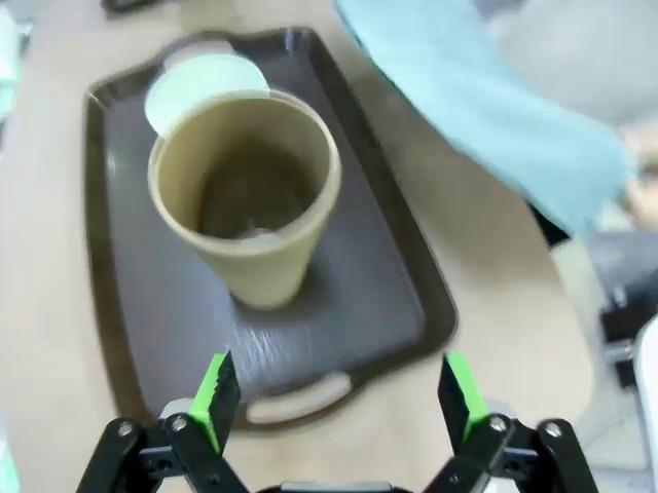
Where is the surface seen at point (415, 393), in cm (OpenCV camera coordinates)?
(6.8, 11.5, 29.0)

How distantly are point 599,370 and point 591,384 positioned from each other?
1.228m

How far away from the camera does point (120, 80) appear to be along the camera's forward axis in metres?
0.348

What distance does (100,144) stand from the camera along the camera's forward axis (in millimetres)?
329

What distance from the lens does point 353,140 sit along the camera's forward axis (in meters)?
0.358

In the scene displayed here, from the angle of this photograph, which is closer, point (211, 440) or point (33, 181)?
point (211, 440)

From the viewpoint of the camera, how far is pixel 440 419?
0.284 meters

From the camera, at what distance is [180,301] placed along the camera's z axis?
293 millimetres

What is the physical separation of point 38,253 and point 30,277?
27mm

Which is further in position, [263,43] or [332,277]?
[263,43]

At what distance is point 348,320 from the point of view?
0.304 metres

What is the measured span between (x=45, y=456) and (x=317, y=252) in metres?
0.325

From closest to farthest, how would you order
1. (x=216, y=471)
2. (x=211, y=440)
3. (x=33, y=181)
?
(x=216, y=471), (x=211, y=440), (x=33, y=181)

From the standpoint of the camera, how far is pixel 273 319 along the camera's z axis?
11.70 inches

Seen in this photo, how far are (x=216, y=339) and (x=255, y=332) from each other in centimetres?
3.3

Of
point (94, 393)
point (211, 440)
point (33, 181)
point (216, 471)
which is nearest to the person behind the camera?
point (216, 471)

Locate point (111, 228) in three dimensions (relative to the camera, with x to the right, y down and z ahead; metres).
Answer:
(-0.208, -0.025, 0.306)

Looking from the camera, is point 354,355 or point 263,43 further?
point 263,43

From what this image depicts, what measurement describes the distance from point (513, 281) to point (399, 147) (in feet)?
0.584

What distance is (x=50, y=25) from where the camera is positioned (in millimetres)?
410

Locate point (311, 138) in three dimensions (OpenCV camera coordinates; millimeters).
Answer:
(-12, -60, 185)

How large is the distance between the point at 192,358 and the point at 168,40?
0.399 meters

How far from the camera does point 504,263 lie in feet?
1.113
